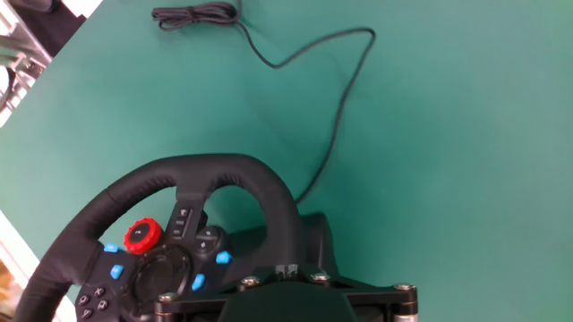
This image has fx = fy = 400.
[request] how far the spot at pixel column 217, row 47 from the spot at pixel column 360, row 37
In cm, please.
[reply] 17.0 cm
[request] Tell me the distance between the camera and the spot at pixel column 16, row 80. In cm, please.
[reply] 55.5 cm
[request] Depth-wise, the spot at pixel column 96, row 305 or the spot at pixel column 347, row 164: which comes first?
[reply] the spot at pixel column 96, row 305
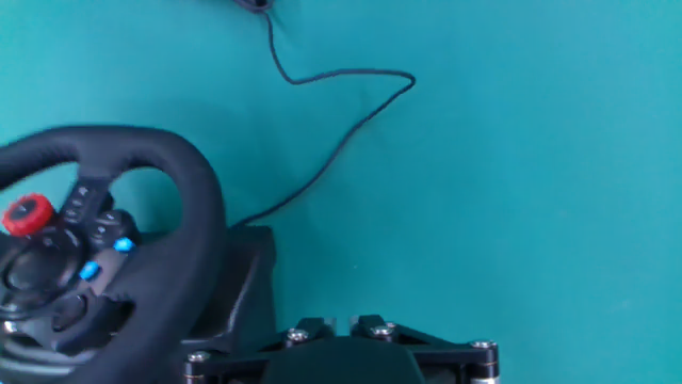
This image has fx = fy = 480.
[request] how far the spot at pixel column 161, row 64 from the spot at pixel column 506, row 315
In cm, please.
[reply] 42.6 cm
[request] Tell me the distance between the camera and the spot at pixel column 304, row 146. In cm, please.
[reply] 48.1 cm
